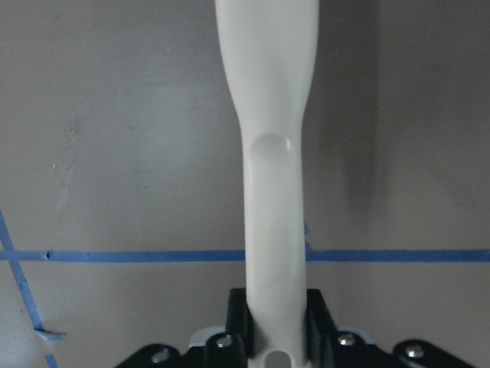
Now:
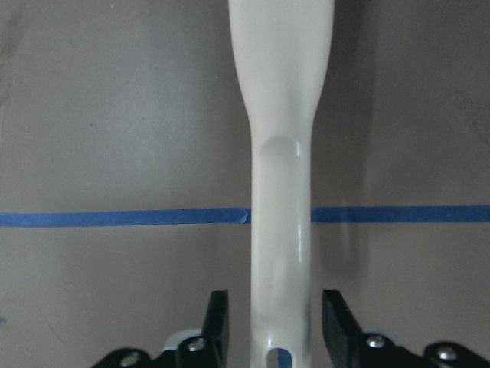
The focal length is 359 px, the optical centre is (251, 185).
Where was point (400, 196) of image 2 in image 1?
[382, 242]
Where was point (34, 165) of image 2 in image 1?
[95, 216]
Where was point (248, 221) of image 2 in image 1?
hidden
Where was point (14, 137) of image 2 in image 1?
[80, 195]
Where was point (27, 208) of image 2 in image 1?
[88, 248]
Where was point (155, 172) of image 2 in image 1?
[193, 222]
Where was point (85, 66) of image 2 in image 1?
[140, 146]
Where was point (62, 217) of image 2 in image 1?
[117, 255]
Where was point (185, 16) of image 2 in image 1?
[220, 114]
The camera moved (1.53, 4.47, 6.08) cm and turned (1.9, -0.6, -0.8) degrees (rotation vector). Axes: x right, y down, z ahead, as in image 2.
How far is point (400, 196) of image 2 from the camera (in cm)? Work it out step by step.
Match in image 1: (382, 242)
Lens distortion: small
Corrected for the turn = (382, 242) rotated by (-1.9, 0.6, 0.8) degrees = (386, 256)
Parallax in y = 256 - 196 = 60 px
Pixels from centre = 256 - 185 = 71 px
Depth = (focal length * move down - pixels from centre * move ahead) / parallax = (359 * 4.47 - 71 * 6.08) / 60 = (1604.73 - 431.68) / 60 = 1173.05 / 60 = 19.6 cm
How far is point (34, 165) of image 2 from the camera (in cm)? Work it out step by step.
Match in image 1: (95, 216)
Lens distortion: small
Corrected for the turn = (95, 216) rotated by (-1.9, 0.6, 0.8) degrees = (98, 226)
Parallax in x = 98 - 34 = 64 px
Pixels from centre = 98 - 251 = -153 px
Depth = (focal length * move right - pixels from centre * move ahead) / parallax = (359 * 1.53 - (-153) * 6.08) / 64 = (549.27 - (-930.24)) / 64 = 1479.51 / 64 = 23.1 cm
